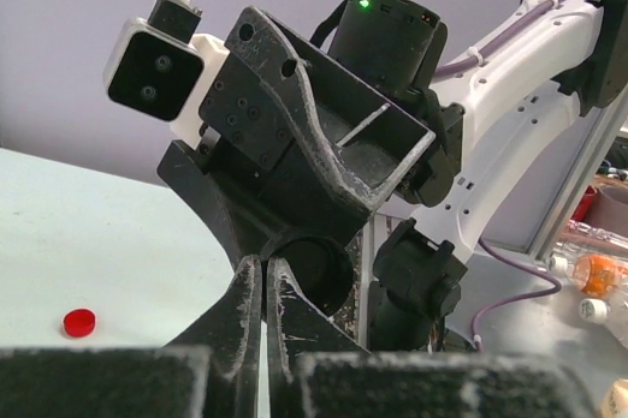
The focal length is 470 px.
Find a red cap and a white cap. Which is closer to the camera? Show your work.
Red cap: pixel (81, 321), depth ~ 49.9 cm
White cap: pixel (594, 310), depth ~ 60.6 cm
Compare the depths: 49.9 < 60.6
Closer: red cap
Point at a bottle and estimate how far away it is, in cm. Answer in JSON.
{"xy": [623, 312], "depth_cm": 60.5}
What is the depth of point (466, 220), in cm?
46.8
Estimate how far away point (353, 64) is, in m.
0.272
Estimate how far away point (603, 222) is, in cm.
83.2
